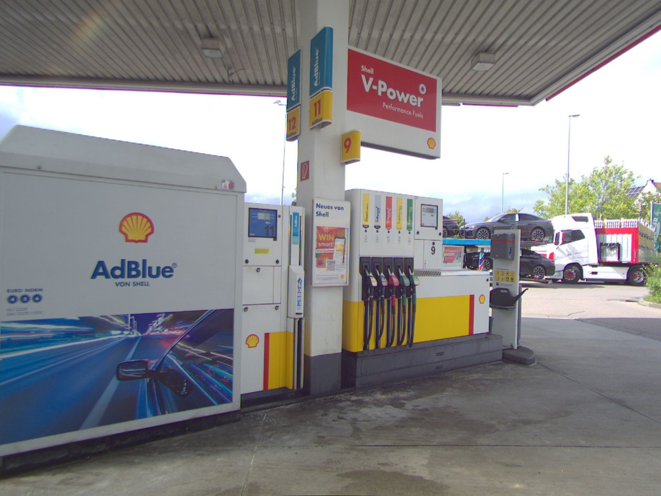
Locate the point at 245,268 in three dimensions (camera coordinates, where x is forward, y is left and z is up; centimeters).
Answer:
(380, 80, -18)

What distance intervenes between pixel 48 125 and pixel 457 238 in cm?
1941

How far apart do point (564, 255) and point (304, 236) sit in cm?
2318

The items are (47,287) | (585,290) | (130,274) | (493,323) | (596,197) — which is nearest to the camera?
(47,287)

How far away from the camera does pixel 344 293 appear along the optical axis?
14.9 ft

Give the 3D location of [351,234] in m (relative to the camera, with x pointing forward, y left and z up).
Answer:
(4.43, -0.23, 0.14)

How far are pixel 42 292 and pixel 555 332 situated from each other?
8.50 metres

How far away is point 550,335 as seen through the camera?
7.66m

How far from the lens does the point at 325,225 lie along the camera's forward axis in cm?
426

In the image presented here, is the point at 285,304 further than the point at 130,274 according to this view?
Yes

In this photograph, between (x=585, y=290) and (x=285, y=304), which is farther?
(x=585, y=290)

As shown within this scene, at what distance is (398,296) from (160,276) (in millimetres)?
2590

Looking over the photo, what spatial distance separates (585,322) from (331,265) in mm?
8234

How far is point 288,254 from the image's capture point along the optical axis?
4.03 m

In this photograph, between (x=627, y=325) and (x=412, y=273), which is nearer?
(x=412, y=273)

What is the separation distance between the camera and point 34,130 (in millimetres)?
2843

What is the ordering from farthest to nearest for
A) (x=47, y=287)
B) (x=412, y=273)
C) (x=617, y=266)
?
(x=617, y=266), (x=412, y=273), (x=47, y=287)

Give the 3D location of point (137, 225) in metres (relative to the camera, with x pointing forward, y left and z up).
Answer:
(3.15, 1.49, 0.17)

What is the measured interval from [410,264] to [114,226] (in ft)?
10.4

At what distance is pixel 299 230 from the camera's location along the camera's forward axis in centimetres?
432

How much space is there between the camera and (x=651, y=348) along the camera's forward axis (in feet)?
23.2

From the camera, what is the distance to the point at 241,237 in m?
3.80

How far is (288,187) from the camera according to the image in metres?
3.97
